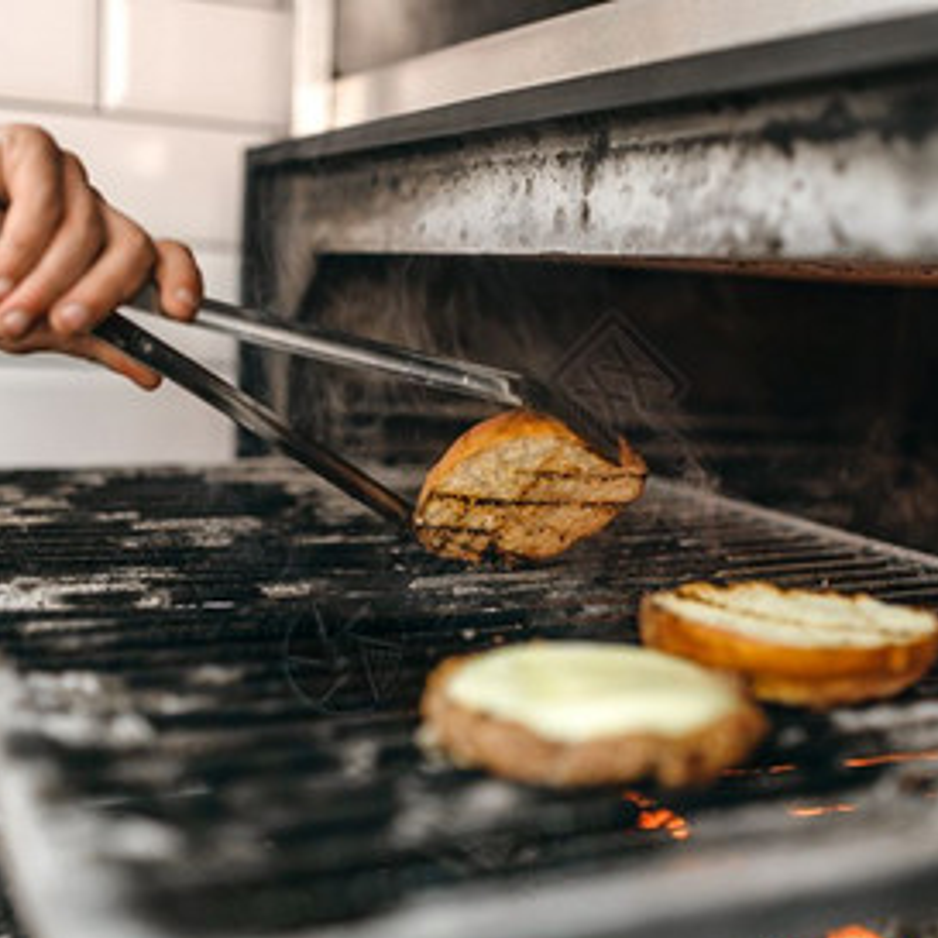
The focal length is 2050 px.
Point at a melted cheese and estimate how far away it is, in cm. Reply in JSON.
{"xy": [592, 692], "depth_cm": 63.6}
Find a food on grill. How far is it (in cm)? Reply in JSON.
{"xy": [589, 716], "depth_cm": 61.8}
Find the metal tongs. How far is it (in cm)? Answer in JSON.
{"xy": [513, 389], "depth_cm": 80.8}
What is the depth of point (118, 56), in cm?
118.2
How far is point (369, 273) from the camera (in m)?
1.136
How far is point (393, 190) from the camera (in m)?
0.963
